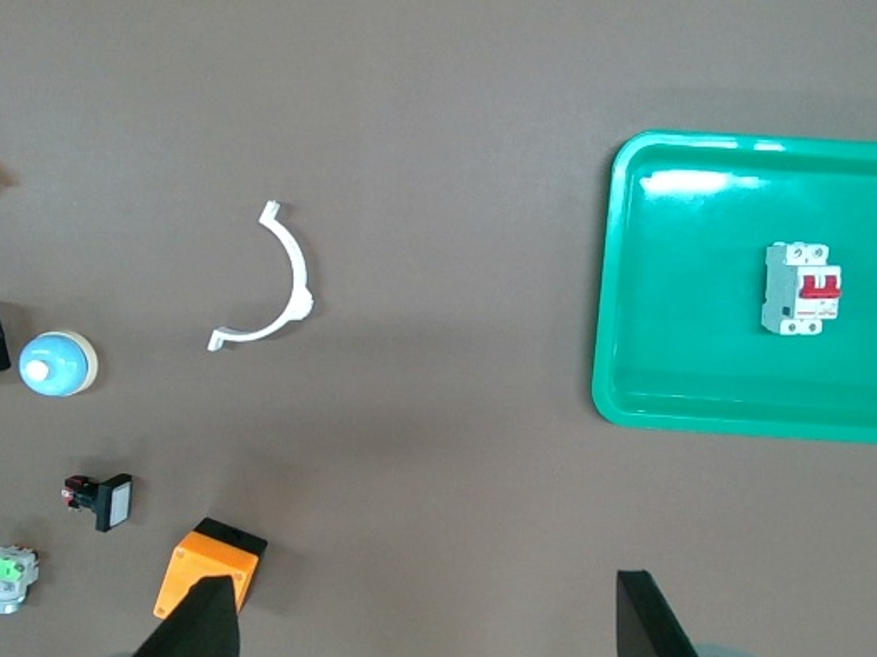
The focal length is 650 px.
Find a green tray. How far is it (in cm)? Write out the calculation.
Location: (682, 329)
Edges: (785, 438), (805, 138)
Apparent span = √((805 - 785)² + (438 - 138)²) = 301 px
Real span ≈ 26.7 cm
Distance from the camera = focal length · real span / apparent span = 650 · 26.7 / 301 = 57.7 cm
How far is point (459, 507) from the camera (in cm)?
64.7
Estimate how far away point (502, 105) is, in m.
0.576
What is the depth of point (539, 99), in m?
0.574
